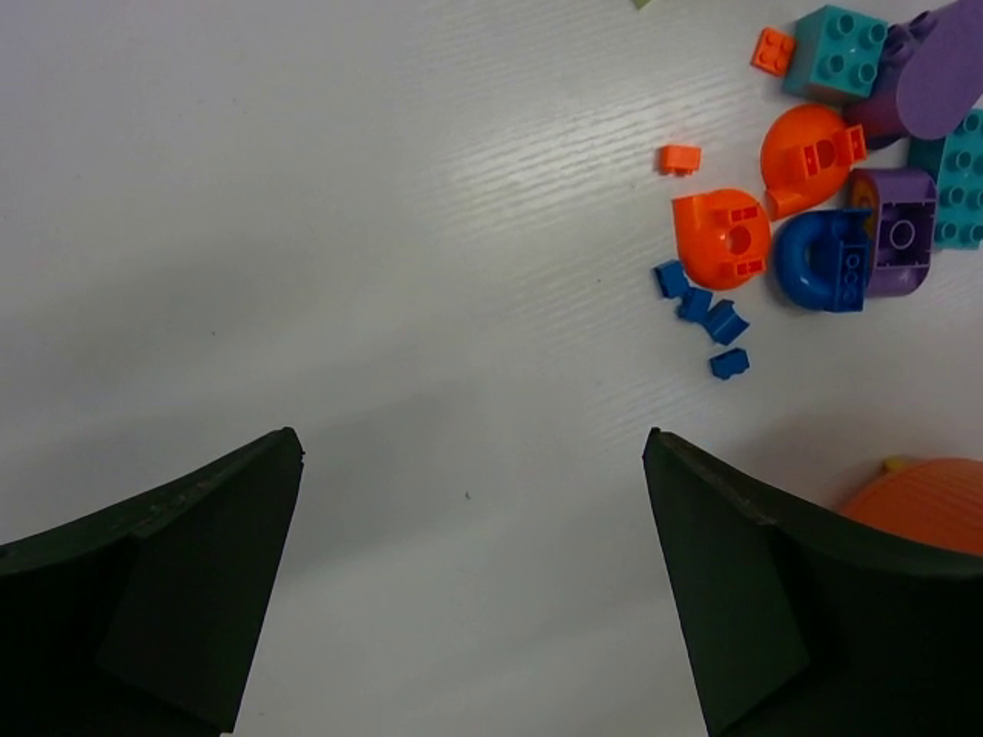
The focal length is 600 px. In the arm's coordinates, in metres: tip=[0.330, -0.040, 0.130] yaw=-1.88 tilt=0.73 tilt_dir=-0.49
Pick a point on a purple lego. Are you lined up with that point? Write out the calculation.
Purple lego: at (902, 200)
Going straight down, the gripper lands at: (436, 368)
Gap right in the picture ≈ 0.213 m
Gap up in the picture ≈ 0.075 m
Picture right, in the arm's axes = (cos(yaw), sin(yaw)) = (cos(-1.88), sin(-1.88)) = (-0.304, -0.953)
Picture up, in the arm's axes = (-sin(yaw), cos(yaw)) = (0.953, -0.304)
Move = gap right × picture right + gap up × picture up = 0.213 × (-0.304, -0.953) + 0.075 × (0.953, -0.304) = (0.007, -0.226) m
Target = tip + move = (0.330, -0.040) + (0.007, -0.226) = (0.337, -0.266) m
Length of the move = √(0.007² + (-0.226)²) = 0.226 m
Lined up (within 0.02 m)? 0.226 ≥ 0.02, so no
